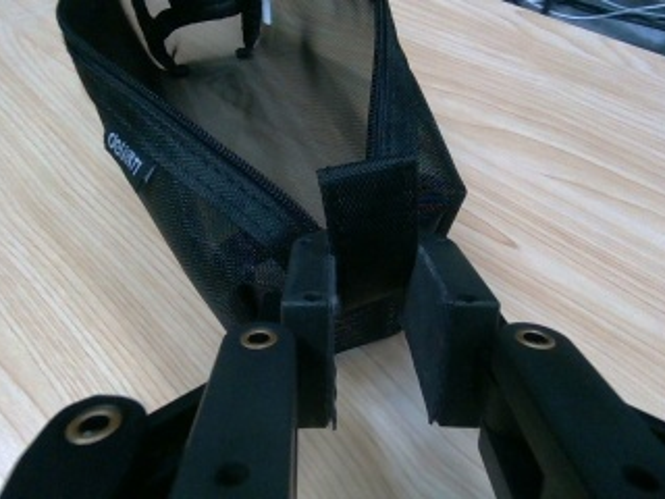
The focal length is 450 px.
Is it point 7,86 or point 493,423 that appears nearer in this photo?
point 493,423

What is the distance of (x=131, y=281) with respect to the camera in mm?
167

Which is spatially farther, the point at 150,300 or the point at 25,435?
the point at 150,300

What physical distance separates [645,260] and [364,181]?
0.15 metres

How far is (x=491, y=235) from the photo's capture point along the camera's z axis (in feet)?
0.60

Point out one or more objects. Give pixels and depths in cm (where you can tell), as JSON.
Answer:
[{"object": "small white label", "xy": [127, 156]}, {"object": "pouch", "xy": [281, 115], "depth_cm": 22.9}]

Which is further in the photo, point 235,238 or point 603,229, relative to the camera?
point 603,229

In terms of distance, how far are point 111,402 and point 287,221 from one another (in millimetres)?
50

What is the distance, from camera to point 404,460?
0.429ft

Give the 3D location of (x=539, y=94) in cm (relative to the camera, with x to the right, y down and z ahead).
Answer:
(11.2, -8.4, 24.4)

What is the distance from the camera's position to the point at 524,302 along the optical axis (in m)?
0.16

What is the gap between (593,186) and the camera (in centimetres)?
20.1

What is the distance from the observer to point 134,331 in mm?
155

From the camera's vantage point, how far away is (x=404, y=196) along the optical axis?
3.47 inches

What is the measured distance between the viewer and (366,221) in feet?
0.29

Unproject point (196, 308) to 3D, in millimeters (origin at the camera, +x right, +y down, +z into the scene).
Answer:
(-49, 21, 161)

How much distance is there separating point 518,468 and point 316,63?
22.6 cm

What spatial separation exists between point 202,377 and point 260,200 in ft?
0.24
